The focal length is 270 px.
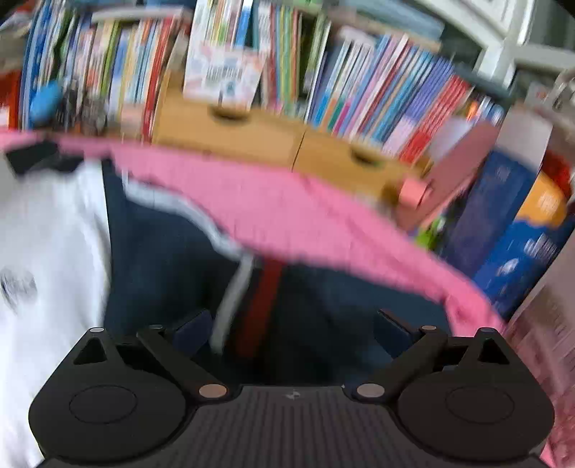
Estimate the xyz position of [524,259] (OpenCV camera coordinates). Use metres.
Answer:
(0.266, 0.012, 0.225)

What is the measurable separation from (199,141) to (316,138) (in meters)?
0.188

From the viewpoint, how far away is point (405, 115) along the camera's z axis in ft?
1.381

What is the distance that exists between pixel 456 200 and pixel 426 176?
100 millimetres

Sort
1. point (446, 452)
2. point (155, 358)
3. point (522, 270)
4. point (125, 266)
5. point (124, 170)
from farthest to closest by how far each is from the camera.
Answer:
point (124, 170) → point (522, 270) → point (125, 266) → point (155, 358) → point (446, 452)

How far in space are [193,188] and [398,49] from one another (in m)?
0.404

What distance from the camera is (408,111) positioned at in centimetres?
41.6

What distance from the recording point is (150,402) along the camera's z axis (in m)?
0.048

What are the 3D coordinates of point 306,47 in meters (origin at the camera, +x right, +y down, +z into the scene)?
(0.023, -0.347, 0.372)

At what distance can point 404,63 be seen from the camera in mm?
359

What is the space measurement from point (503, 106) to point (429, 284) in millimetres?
418

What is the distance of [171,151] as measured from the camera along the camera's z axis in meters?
0.374

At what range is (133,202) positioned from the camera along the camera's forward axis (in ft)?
0.586

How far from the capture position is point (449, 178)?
0.349 m

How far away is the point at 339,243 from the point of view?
307 mm

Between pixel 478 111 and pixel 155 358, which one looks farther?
pixel 478 111

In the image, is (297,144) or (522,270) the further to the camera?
(297,144)

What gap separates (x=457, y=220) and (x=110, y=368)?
389 millimetres

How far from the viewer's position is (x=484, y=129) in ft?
1.016

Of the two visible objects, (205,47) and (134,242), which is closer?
(134,242)

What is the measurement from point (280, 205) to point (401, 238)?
0.530 ft

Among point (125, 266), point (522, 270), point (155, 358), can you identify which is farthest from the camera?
point (522, 270)

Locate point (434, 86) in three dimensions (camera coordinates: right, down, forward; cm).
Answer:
(26.2, -29.9, 38.2)
